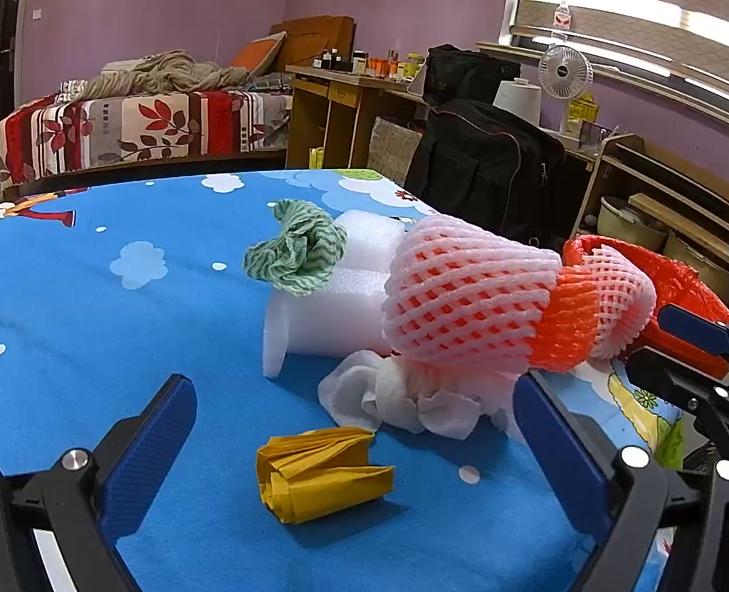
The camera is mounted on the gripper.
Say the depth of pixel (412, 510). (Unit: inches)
6.7 inches
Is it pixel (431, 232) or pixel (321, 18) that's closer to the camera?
pixel (431, 232)
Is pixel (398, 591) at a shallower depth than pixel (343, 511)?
yes
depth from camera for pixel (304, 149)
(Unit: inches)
87.5 inches
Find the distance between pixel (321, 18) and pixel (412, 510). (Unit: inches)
112.6 inches
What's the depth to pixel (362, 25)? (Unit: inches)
77.5 inches
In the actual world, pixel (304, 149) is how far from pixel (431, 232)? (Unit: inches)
88.9 inches
